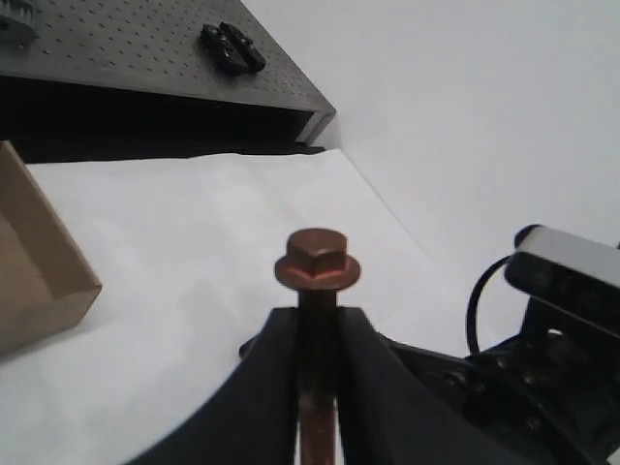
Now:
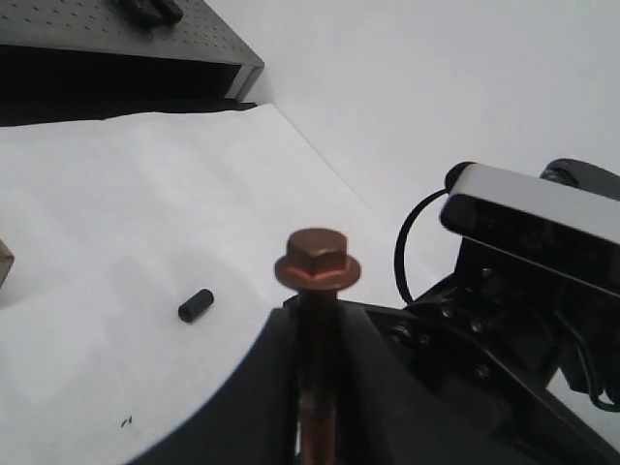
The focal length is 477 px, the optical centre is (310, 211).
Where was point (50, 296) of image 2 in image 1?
[127, 325]
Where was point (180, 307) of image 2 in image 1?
[242, 346]
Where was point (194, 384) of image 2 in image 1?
hidden
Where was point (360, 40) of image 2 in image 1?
[433, 94]
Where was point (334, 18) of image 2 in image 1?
[409, 72]
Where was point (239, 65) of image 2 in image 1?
[312, 112]
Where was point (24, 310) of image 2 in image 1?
[103, 336]
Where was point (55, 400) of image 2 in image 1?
[123, 428]
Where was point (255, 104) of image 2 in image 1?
[323, 148]
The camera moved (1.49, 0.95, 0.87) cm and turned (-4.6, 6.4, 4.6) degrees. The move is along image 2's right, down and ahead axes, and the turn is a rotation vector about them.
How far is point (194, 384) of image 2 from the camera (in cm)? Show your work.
In image 1: hidden, so can't triangulate
Estimated depth ≈ 40.0 cm
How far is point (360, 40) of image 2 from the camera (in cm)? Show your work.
In image 1: (433, 94)
Lens distortion: small
Without the rotation = (433, 94) rotated by (4.6, -6.4, -4.6) degrees = (369, 48)
Shift in x = 369 − 360 = 9 px, too small to triangulate
Estimated depth ≈ 77.6 cm
